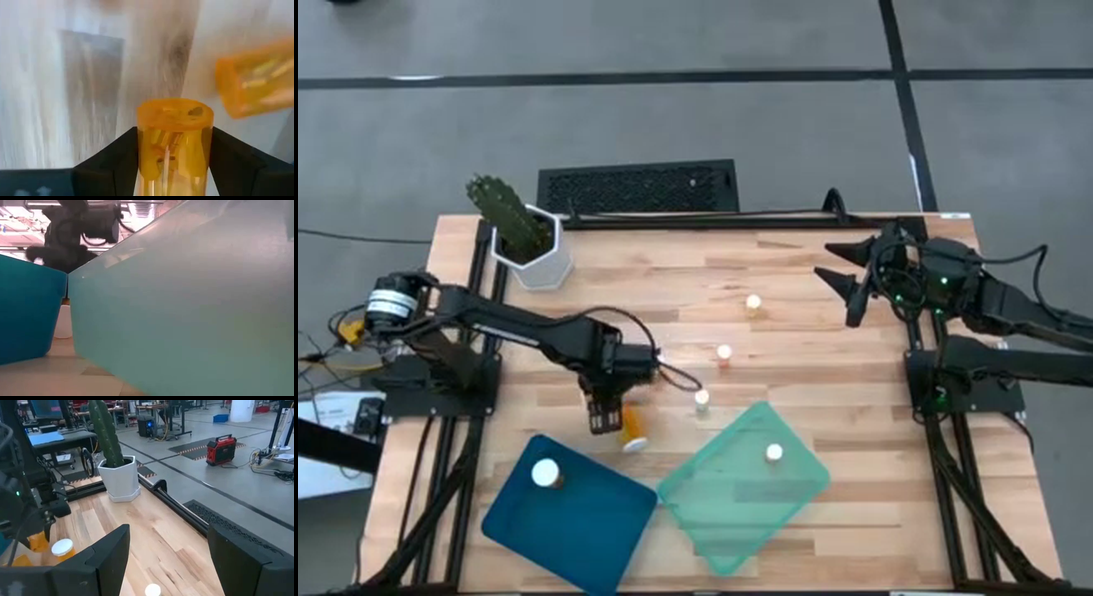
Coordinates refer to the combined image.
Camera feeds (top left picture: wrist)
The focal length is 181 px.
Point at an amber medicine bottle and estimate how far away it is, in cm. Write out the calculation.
Location: (173, 142)
Opposite edges: (138, 149), (209, 149)
Size in the image = 209 - 138 = 71 px
True size ≈ 3.5 cm
Distance from the camera = focal length * true size / size in the image = 181 * 3.5 / 71 = 8.9 cm
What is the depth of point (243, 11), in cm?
11.4
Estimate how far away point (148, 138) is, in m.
0.09
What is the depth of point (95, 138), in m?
0.14
